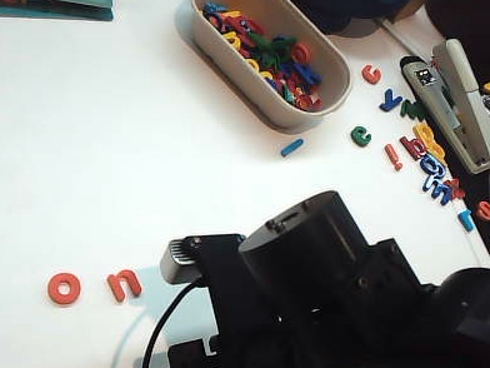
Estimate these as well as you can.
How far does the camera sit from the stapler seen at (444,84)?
~27.5 in.
